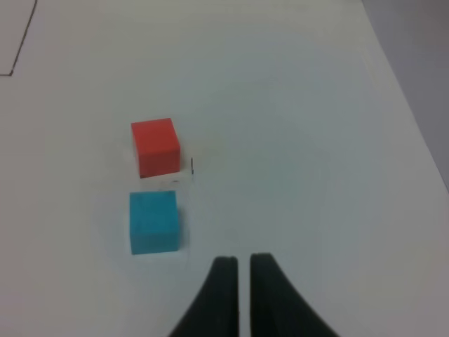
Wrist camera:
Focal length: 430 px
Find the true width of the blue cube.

40 millimeters

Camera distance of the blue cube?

355 millimeters

